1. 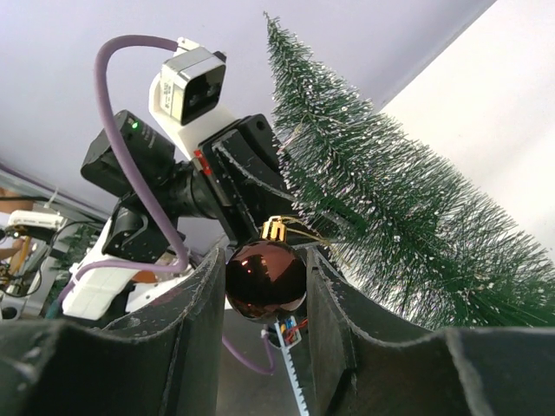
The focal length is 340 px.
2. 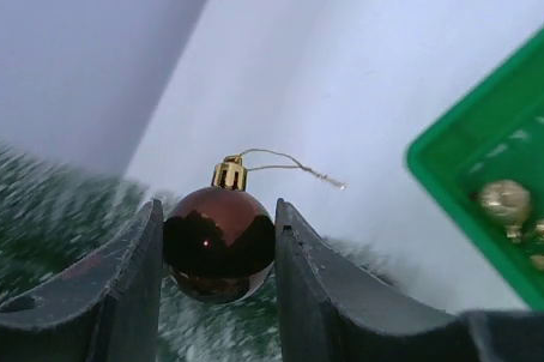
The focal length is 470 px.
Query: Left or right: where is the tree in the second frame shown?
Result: left
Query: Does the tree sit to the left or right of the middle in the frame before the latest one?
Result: right
